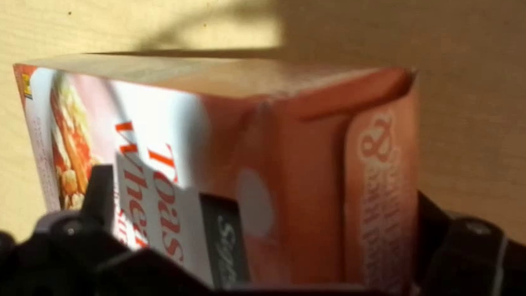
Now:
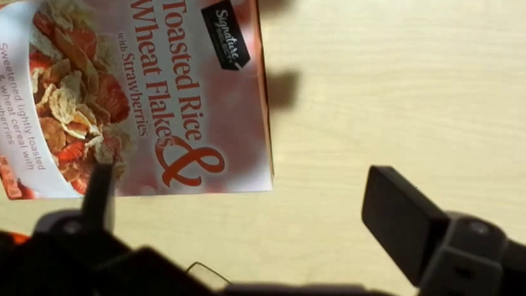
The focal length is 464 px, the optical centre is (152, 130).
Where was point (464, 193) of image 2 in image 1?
out of view
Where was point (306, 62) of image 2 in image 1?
out of view
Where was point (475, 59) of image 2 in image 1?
out of view
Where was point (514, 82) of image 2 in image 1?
out of view
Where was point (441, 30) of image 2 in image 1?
out of view
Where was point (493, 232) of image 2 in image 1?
on the gripper
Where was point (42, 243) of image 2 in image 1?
on the gripper
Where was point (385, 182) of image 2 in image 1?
on the gripper
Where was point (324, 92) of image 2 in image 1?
out of view
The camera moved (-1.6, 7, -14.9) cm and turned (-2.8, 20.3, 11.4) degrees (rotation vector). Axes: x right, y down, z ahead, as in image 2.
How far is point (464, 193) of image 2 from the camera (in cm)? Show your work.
In image 1: out of view, so can't triangulate
Estimated depth ≈ 41.6 cm
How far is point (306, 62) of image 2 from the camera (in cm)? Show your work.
In image 1: out of view, so can't triangulate
Estimated depth ≈ 40.1 cm
